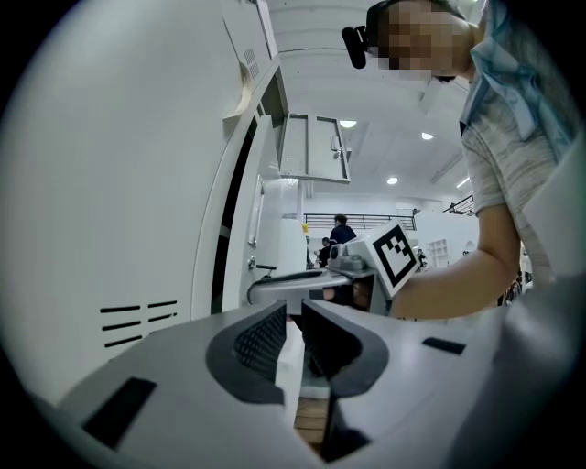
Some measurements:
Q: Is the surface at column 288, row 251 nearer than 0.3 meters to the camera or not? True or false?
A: false
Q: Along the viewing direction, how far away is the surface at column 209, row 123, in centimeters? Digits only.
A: 10.0
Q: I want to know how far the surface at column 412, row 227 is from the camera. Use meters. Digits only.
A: 5.635
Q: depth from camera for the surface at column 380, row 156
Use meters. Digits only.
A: 3.826
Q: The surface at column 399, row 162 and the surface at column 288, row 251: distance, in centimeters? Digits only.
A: 567.7
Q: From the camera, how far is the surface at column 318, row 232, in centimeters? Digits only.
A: 602.2
